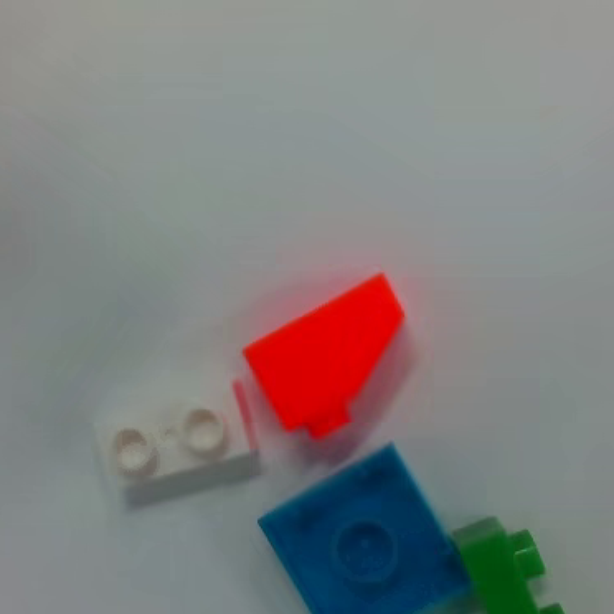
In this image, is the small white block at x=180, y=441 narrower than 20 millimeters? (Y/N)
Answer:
N
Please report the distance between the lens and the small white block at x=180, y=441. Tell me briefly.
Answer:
About 205 millimeters from the camera.
